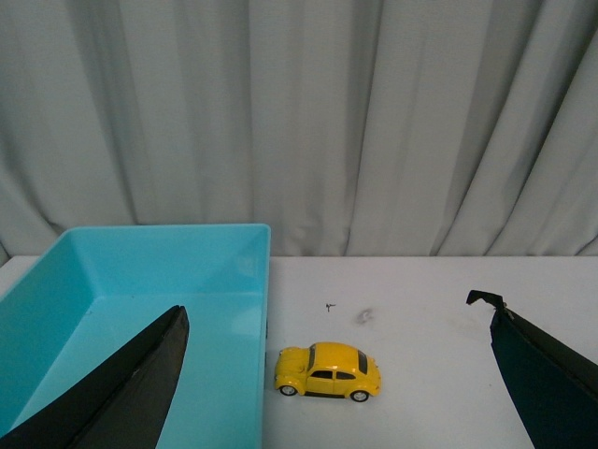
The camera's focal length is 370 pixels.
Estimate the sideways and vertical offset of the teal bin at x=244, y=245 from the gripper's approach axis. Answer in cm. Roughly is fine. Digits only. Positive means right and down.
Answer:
(-7, 18)
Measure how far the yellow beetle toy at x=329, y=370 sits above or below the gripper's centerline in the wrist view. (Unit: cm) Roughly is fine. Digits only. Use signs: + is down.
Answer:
22
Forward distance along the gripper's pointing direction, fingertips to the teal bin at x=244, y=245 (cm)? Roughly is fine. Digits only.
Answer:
31
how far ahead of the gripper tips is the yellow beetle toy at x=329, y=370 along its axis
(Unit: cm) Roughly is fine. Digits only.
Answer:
16
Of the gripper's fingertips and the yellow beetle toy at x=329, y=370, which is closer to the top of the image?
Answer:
the gripper's fingertips
